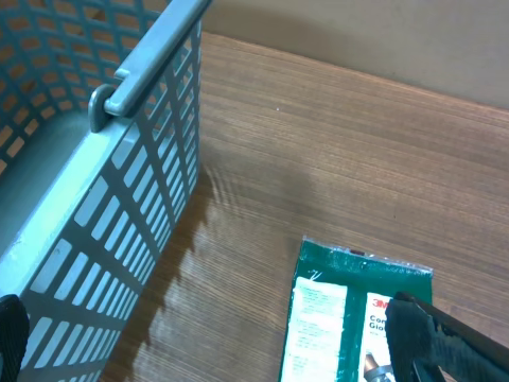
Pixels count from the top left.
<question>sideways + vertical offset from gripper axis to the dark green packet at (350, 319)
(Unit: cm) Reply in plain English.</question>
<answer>Aligning the claw with the dark green packet at (350, 319) in the tool frame takes 14.4 centimetres right and 19.5 centimetres down.</answer>
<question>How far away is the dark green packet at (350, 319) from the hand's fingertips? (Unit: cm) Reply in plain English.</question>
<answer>The dark green packet at (350, 319) sits 30.4 centimetres from the gripper's fingertips.</answer>
